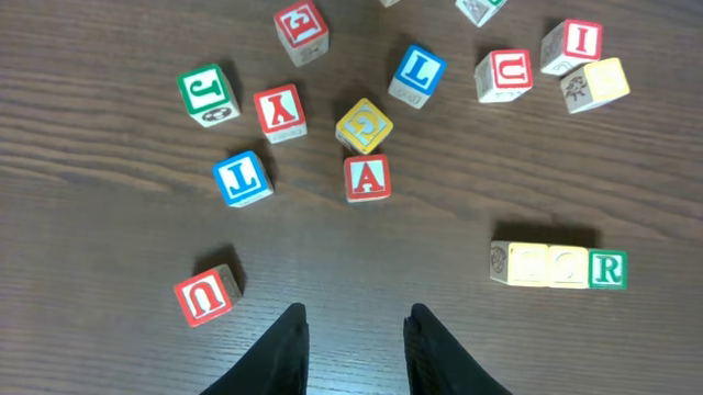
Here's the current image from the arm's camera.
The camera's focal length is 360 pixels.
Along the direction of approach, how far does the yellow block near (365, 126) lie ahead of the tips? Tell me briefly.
Looks like 0.178 meters.
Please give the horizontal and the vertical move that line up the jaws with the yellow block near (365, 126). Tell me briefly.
0.008 meters right and 0.006 meters up.
